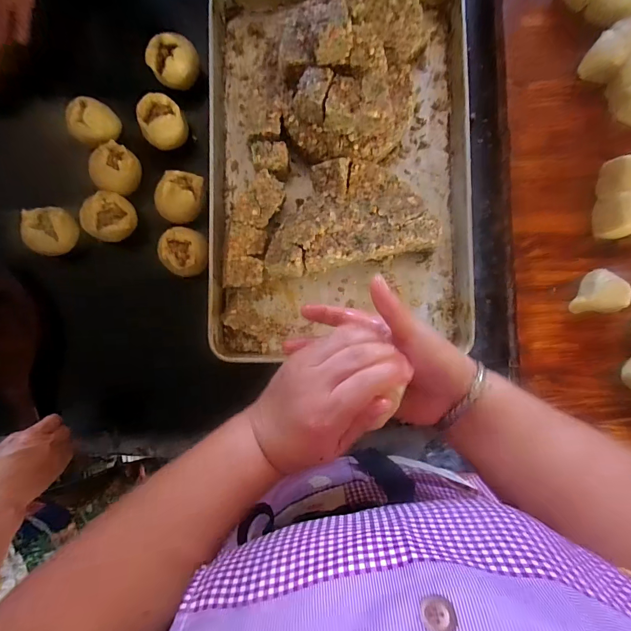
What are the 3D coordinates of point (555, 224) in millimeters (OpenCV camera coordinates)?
(378, -143, 582)

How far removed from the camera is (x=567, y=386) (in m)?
0.563

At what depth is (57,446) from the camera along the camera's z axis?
1.584 ft

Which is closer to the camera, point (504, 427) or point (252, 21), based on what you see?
point (504, 427)

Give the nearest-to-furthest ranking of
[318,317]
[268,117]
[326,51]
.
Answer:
[318,317], [326,51], [268,117]

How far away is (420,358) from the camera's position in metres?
0.295

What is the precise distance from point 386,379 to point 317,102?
441 millimetres

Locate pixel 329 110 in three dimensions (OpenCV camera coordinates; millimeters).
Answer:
(21, -288, 530)

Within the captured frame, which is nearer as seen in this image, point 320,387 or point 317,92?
point 320,387

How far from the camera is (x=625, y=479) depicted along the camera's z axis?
0.807 ft

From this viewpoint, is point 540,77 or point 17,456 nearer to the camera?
point 17,456

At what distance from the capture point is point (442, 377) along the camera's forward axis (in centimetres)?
29.3

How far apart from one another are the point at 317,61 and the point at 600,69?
43.6 cm

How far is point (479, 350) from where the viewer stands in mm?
623

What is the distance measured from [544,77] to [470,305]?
1.235ft

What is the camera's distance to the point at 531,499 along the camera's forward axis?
0.872ft

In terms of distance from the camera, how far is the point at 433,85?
2.076 feet

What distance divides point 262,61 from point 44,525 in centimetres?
80.8

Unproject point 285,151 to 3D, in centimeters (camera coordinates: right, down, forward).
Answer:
(-4.6, -25.3, 58.0)

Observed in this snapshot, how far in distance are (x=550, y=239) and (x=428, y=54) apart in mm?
371

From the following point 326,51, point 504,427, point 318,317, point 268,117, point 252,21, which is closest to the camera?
point 504,427

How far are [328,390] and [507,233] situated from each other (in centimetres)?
48.8

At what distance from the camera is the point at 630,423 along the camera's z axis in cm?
54.3
